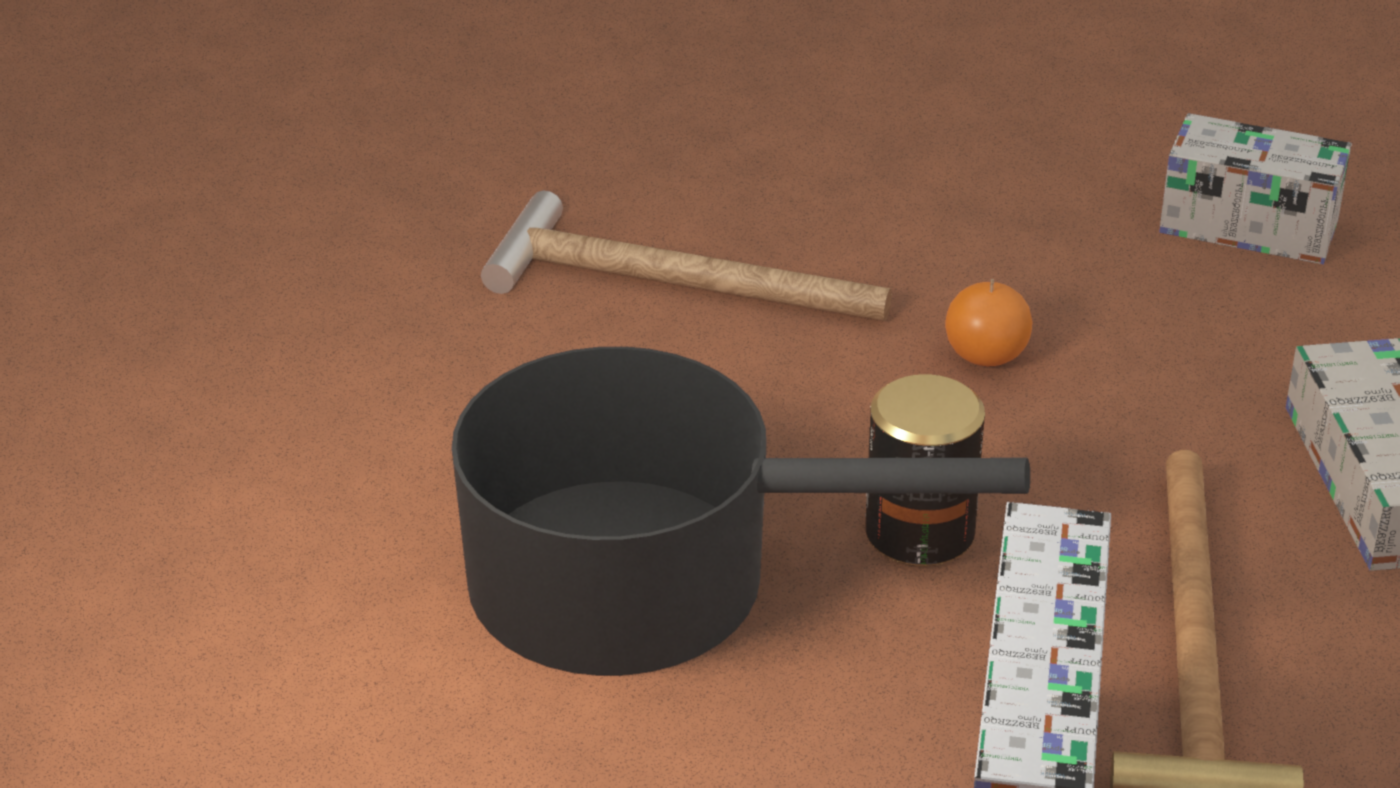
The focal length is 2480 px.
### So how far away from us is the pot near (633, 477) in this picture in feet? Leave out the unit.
5.6

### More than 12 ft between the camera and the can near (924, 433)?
no

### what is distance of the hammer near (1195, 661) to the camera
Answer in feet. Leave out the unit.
5.1

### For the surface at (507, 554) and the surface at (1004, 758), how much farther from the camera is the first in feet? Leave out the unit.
0.8

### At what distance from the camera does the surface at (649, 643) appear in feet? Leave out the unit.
5.1

